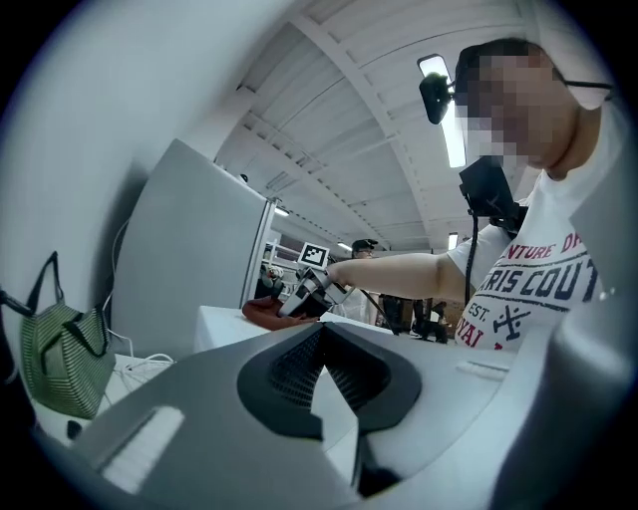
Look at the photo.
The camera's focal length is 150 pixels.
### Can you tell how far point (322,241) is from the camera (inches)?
192.4 inches

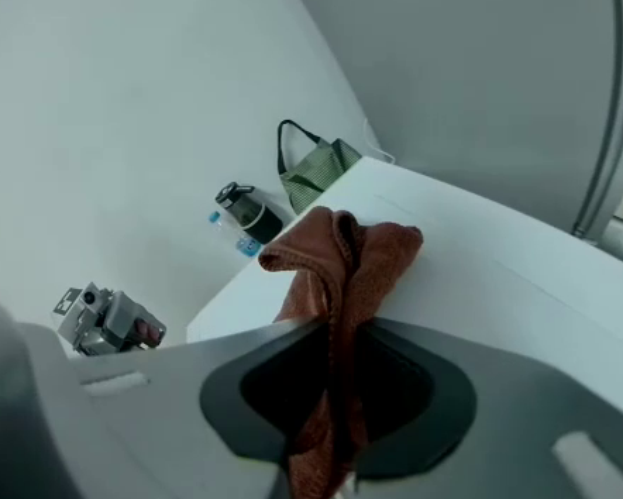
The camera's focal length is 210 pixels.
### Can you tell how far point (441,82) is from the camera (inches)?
9.8 inches

